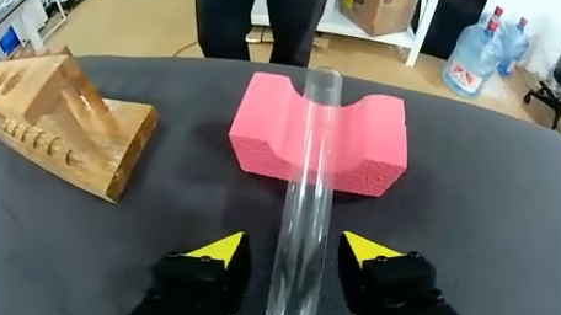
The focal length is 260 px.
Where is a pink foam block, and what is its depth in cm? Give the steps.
Pixel: (351, 144)
Endpoints: (234, 119), (408, 151)
Span in the image = √((408 - 234)² + (151 - 119)²) = 177 px
True span ≈ 8.2 cm
Distance = focal length · true span / span in the image = 260 · 8.2 / 177 = 12.0 cm
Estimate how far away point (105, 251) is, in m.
0.107
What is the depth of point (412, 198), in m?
0.139
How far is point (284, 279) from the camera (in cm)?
9.7
